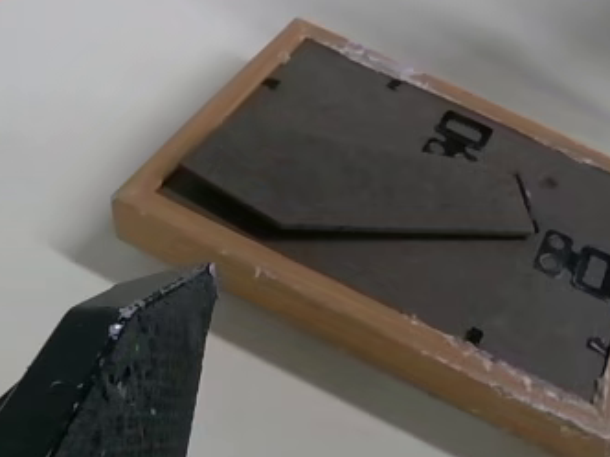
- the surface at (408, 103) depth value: 26 cm
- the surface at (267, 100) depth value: 25 cm
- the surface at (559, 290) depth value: 22 cm
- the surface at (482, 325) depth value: 20 cm
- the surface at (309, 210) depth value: 22 cm
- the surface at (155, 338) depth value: 8 cm
